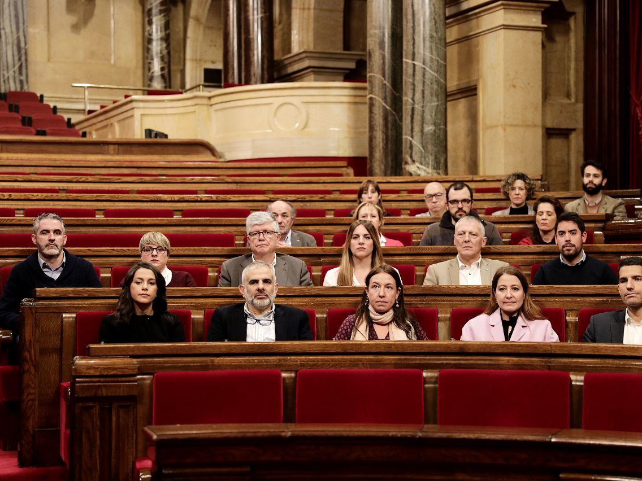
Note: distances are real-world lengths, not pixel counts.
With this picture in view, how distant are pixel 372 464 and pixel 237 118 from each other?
8.52m

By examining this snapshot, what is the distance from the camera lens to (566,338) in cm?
337

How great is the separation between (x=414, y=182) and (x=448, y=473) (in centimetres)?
570

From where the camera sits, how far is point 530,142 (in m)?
8.91

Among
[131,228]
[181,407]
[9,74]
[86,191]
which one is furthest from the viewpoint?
[9,74]

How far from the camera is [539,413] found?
7.63ft

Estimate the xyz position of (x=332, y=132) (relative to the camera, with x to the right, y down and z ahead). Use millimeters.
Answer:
(123, -1143, 10077)

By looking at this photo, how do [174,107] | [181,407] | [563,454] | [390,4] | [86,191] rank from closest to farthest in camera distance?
[563,454] → [181,407] → [86,191] → [390,4] → [174,107]

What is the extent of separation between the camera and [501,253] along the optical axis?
4.26 meters

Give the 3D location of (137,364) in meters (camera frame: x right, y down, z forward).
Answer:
(-0.47, 0.32, 2.42)

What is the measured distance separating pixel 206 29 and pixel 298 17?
335cm

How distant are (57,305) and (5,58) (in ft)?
39.6

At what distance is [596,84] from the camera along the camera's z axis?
8.83 m

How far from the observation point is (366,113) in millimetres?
10150

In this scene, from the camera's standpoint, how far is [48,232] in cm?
367

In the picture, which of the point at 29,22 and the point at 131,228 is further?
the point at 29,22

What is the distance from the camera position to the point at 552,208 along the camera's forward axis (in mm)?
4530

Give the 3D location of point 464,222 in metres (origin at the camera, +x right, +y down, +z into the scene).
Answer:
(0.59, -0.08, 3.91)

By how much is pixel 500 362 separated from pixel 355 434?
576mm

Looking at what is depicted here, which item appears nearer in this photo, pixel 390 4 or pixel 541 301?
pixel 541 301

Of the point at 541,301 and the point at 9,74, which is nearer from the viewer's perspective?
the point at 541,301

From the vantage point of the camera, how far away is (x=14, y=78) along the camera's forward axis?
14239 millimetres

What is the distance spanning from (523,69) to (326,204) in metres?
3.55
